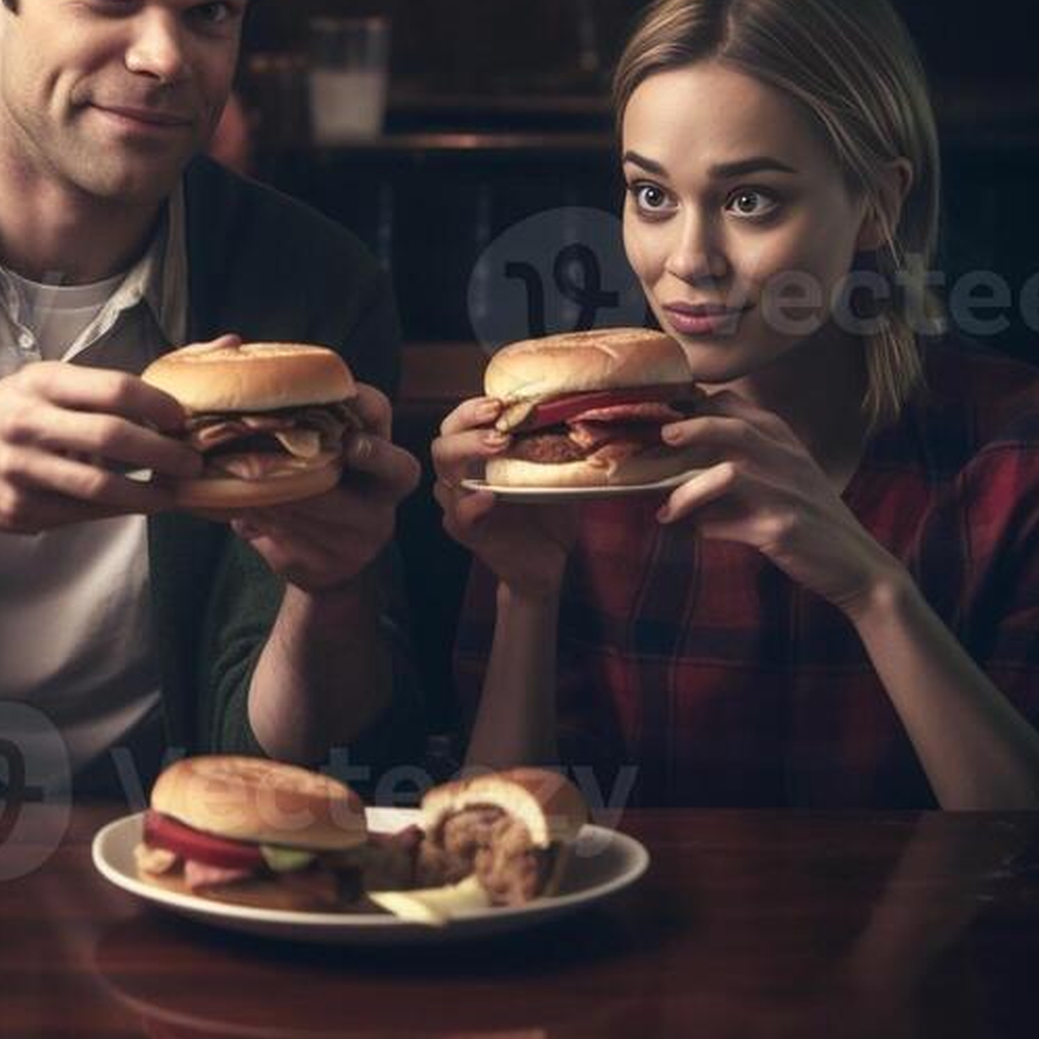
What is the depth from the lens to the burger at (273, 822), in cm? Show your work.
Edge pixels: (143, 815), (378, 849)
Physical size across the line of sight ≈ 12.5 cm
Size in pixels = √((378 - 143)² + (849 - 815)²) = 237 px
Focal length ≈ 2400 px
Depth = focal length × physical size / size in pixels = 2400 × 12.5 / 237 = 126.6 cm
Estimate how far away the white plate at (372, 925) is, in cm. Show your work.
Edge pixels: (93, 869), (637, 883)
Physical size across the line of sight ≈ 28.1 cm
Size in pixels = √((637 - 93)² + (883 - 869)²) = 544 px
Depth = focal length × physical size / size in pixels = 2400 × 28.1 / 544 = 124.0 cm
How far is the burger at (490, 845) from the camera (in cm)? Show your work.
Edge pixels: (416, 828), (583, 828)
Physical size across the line of sight ≈ 9.1 cm
Size in pixels = 583 - 416 = 167 px
Depth = focal length × physical size / size in pixels = 2400 × 9.1 / 167 = 130.8 cm
